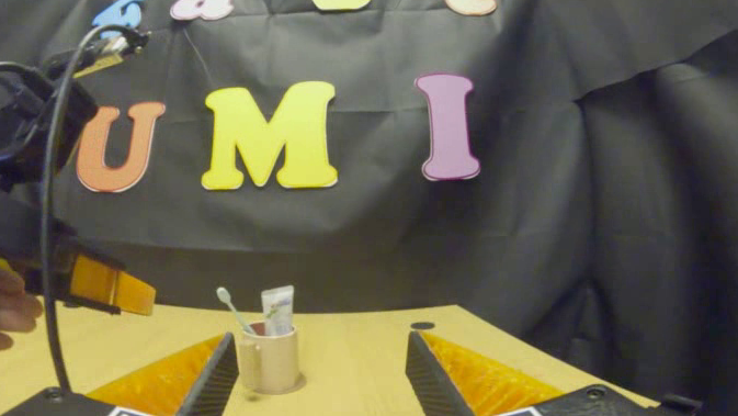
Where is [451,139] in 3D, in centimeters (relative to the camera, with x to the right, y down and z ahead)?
(21.0, -18.9, 85.0)

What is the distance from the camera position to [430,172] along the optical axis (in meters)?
0.847

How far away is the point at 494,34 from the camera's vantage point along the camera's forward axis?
0.875m

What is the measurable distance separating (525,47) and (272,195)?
89.9cm

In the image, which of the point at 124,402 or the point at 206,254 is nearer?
the point at 124,402

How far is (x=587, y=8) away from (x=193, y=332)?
4.714 ft

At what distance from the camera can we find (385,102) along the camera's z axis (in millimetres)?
871

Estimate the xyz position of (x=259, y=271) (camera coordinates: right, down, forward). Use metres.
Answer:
(-0.270, 0.185, 0.836)

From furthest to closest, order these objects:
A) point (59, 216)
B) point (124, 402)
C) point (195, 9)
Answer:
point (195, 9) → point (59, 216) → point (124, 402)

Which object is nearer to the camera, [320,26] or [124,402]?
[124,402]

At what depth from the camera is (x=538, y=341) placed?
0.856m

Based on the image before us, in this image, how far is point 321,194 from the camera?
856mm

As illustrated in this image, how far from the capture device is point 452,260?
879mm

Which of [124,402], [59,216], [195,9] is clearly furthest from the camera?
[195,9]

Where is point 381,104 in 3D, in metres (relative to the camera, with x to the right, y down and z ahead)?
(0.035, -0.300, 0.871)

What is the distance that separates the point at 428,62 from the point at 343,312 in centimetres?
79.4

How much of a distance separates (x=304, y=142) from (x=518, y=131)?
1.894 ft

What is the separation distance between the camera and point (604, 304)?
779 millimetres

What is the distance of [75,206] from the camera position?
77.6 cm

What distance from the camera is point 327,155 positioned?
0.862 m

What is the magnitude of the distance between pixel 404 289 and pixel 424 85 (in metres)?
0.599

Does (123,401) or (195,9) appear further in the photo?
(195,9)

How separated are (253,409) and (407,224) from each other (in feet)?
1.971
